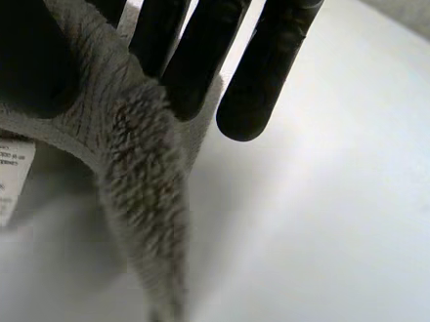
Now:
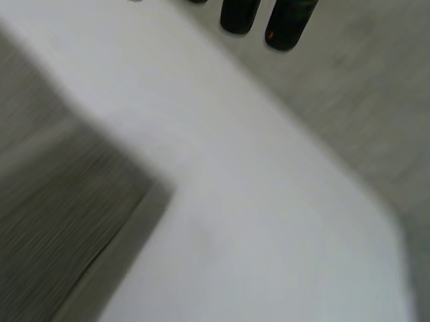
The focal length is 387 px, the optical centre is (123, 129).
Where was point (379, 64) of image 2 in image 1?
out of view
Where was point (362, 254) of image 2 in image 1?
out of view
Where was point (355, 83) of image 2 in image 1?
out of view
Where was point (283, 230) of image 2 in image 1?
out of view
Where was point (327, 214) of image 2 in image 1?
out of view
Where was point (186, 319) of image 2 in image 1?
out of view
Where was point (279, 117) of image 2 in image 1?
out of view
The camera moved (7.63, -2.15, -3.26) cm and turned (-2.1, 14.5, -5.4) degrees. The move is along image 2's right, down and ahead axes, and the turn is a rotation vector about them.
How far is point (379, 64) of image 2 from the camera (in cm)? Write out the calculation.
Same point in image 1: out of view, so can't triangulate
Estimated depth ≈ 53.4 cm
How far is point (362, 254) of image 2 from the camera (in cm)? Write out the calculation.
Same point in image 1: out of view, so can't triangulate
Estimated depth ≈ 45.2 cm
